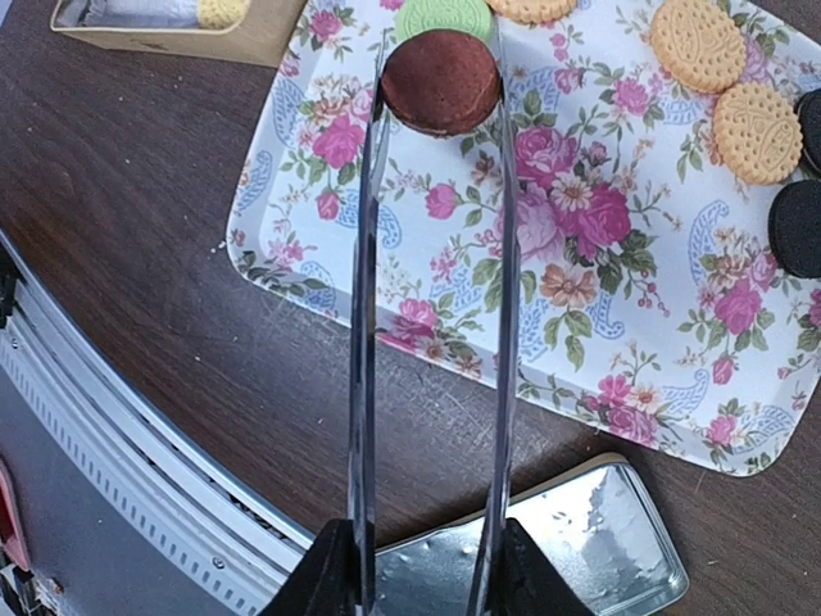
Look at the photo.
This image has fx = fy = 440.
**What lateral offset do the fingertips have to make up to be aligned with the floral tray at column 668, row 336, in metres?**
I'd say 0.111 metres right.

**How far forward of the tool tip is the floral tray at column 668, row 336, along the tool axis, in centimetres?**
Approximately 9.0 centimetres.

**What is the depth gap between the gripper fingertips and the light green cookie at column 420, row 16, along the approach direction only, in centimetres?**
Close to 14.6 centimetres.

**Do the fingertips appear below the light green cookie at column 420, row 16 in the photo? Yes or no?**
Yes.

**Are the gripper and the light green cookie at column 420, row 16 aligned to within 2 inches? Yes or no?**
no

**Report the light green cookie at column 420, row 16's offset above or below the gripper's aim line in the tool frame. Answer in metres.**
It's 0.140 metres up.

